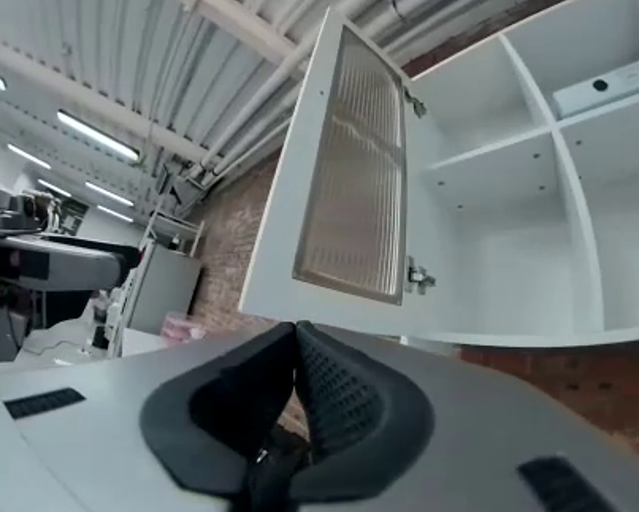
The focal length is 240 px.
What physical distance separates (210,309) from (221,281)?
287 mm

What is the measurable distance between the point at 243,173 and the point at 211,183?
68.5 cm

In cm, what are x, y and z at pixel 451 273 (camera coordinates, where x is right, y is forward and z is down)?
(29.7, 52.6, 4.8)

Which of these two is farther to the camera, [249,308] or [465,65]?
[465,65]

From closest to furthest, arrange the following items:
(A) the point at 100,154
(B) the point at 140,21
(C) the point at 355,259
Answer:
(C) the point at 355,259
(B) the point at 140,21
(A) the point at 100,154

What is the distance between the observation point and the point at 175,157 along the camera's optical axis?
3.384 m

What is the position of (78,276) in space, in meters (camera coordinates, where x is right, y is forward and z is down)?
(-0.170, 0.128, 0.025)

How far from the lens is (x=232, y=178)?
286.9cm

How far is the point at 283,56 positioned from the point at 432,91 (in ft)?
4.061

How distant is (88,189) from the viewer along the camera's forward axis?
368.9 centimetres

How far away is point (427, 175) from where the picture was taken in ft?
1.544

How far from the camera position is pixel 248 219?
2051 mm

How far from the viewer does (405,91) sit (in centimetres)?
51.5

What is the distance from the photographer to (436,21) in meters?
0.751

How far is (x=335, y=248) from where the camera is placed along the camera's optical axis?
30.2 cm

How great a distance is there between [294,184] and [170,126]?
3.467 metres

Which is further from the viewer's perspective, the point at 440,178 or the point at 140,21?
the point at 140,21

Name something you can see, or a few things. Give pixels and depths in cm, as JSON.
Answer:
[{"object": "door", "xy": [352, 176], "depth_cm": 33.8}]
